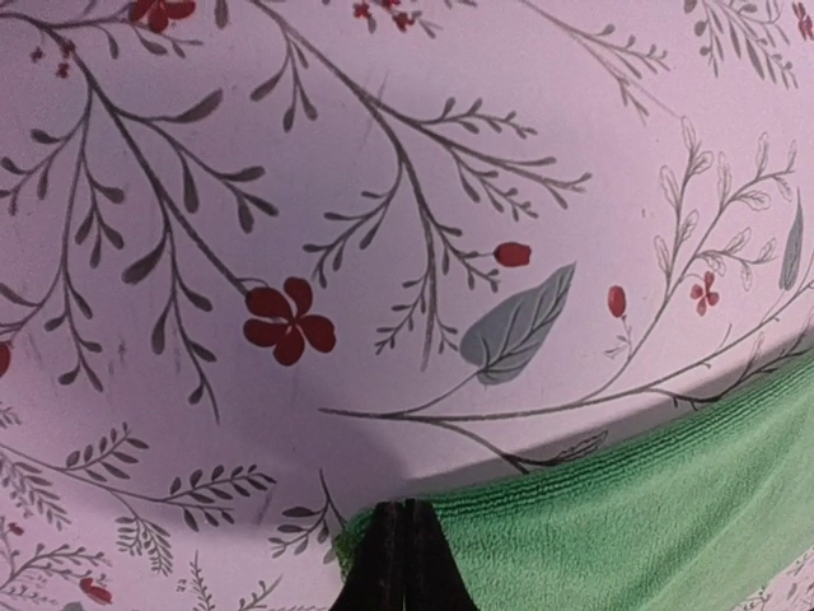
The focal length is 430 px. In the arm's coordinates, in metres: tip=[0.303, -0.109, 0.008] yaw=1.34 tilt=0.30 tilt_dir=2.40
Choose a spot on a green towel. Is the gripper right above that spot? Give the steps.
Green towel: at (684, 516)
Spot straight below the gripper: (401, 506)
Error right in the image: about 0.093 m
Error up in the image: about -0.022 m
Image right, in the arm's axes = (cos(yaw), sin(yaw)) = (cos(1.34), sin(1.34)) = (0.229, 0.973)
Image up, in the arm's axes = (-sin(yaw), cos(yaw)) = (-0.973, 0.229)
Move = error right * image right + error up * image up = 0.093 * (0.229, 0.973) + (-0.022) * (-0.973, 0.229) = (0.043, 0.085) m
Goal = tip + move = (0.303, -0.109) + (0.043, 0.085) = (0.346, -0.024) m
Distance to move = sqrt(0.043^2 + 0.085^2) = 0.095 m
Lined up (within 0.02 m)? 0.095 >= 0.02, so no
